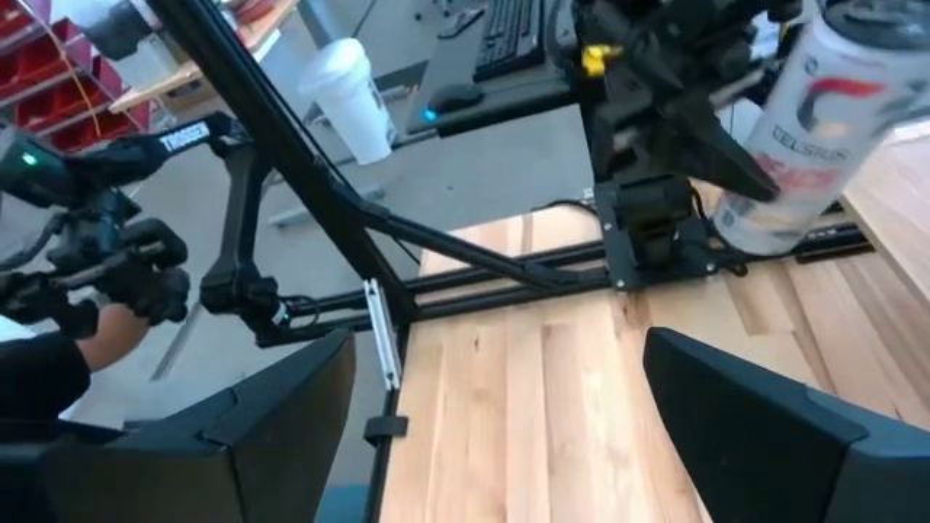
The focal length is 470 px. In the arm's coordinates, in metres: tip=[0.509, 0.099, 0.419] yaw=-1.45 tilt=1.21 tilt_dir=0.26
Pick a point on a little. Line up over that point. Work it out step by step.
Little: pixel (814, 109)
Spot straight below the gripper: below the image
Error right in the image ≈ 0.141 m
Error up in the image ≈ 0.139 m
Image right, in the arm's axes = (cos(yaw), sin(yaw)) = (cos(-1.45), sin(-1.45)) = (0.121, -0.993)
Image up, in the arm's axes = (-sin(yaw), cos(yaw)) = (0.993, 0.121)
Move = error right × image right + error up × image up = 0.141 × (0.121, -0.993) + 0.139 × (0.993, 0.121) = (0.155, -0.123) m
Target = tip + move = (0.509, 0.099) + (0.155, -0.123) = (0.664, -0.024) m
Length of the move = √(0.155² + (-0.123)²) = 0.198 m
Lined up already (within 0.02 m)? 0.198 ≥ 0.02, so no
